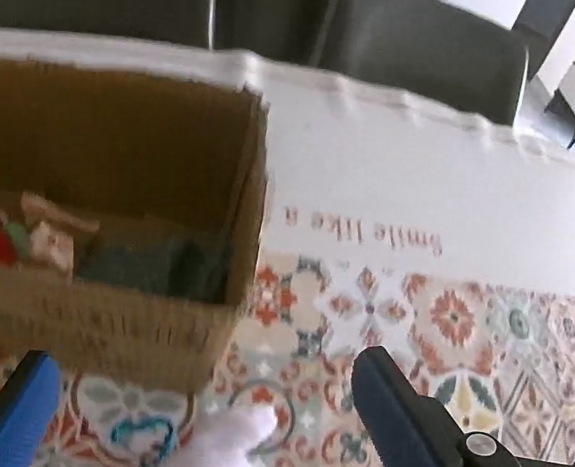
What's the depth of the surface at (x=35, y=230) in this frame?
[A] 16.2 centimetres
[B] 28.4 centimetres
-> B
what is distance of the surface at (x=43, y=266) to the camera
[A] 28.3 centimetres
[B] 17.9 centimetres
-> A
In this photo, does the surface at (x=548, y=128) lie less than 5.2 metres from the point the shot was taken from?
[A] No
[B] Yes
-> B
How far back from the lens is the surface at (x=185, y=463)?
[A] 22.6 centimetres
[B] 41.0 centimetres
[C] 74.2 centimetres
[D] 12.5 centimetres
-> A
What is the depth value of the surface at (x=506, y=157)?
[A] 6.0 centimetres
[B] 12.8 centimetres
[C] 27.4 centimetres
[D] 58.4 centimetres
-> D
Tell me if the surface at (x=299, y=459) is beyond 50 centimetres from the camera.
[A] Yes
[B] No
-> B
